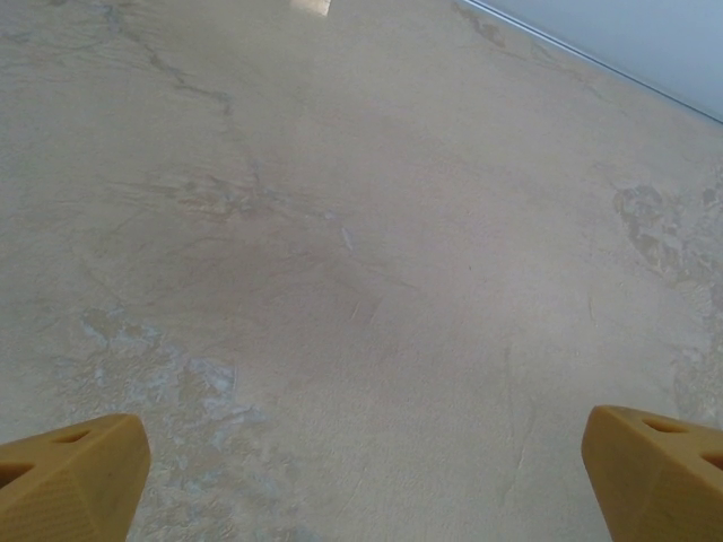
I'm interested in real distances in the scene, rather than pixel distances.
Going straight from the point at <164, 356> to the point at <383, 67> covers 0.242 m.
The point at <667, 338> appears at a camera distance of 0.292 m.
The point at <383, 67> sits 0.314 m from the camera.
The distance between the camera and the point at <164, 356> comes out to 0.197 m.
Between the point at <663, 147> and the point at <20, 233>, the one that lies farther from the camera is the point at <663, 147>.
